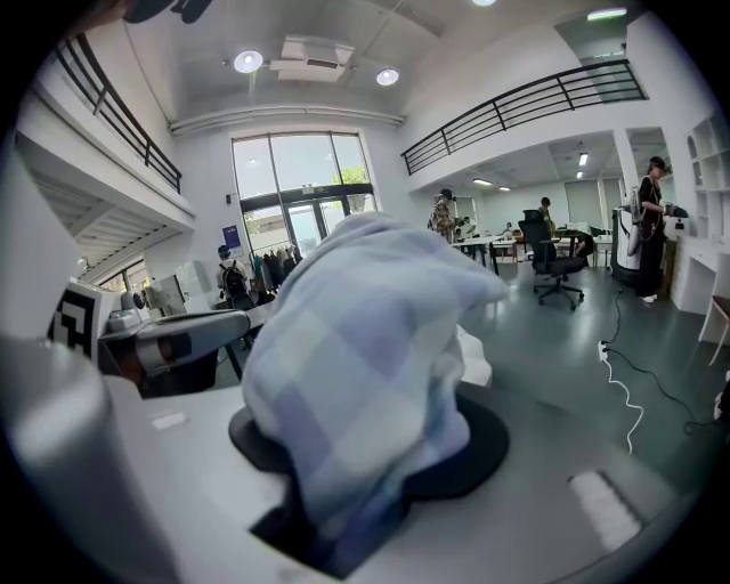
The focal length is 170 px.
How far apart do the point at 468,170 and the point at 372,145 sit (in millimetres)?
2746

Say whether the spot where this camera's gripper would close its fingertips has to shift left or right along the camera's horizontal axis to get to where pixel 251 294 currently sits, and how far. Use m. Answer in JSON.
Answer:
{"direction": "left", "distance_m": 2.434}

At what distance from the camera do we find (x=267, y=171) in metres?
3.175

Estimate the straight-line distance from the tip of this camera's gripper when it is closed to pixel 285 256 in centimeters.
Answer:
349.7

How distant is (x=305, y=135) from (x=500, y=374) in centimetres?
585.0

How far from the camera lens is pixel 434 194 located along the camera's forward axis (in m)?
5.268

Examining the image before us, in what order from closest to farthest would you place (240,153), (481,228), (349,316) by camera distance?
(349,316) → (240,153) → (481,228)

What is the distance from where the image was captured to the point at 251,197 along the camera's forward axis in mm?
3078

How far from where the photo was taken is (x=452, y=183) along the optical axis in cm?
470.6

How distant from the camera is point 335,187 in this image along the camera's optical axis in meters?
4.010

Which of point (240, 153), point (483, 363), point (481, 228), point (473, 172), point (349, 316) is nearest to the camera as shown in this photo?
point (349, 316)

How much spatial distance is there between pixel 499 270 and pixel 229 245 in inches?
211.29

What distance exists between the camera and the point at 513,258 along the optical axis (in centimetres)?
312.0

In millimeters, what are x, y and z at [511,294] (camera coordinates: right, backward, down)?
(1869, -1876, 100)

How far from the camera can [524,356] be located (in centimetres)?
97.1

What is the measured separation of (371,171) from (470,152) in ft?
8.573

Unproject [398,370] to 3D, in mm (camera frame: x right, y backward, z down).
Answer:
(14, -78, 40)

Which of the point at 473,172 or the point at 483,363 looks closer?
the point at 483,363

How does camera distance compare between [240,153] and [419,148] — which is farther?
[419,148]

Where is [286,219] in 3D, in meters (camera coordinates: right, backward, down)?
(-1.871, -3.544, -1.542)

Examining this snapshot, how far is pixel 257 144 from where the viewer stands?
293.4cm

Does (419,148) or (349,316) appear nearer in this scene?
(349,316)

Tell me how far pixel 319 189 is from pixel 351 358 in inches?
181.73

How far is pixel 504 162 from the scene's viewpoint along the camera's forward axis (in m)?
2.923

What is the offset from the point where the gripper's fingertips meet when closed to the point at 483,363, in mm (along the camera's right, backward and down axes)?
(686, -760, 402)

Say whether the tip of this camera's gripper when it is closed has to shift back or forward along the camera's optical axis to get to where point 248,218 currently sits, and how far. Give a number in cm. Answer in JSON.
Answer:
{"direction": "forward", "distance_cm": 303.7}

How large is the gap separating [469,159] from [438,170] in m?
0.916
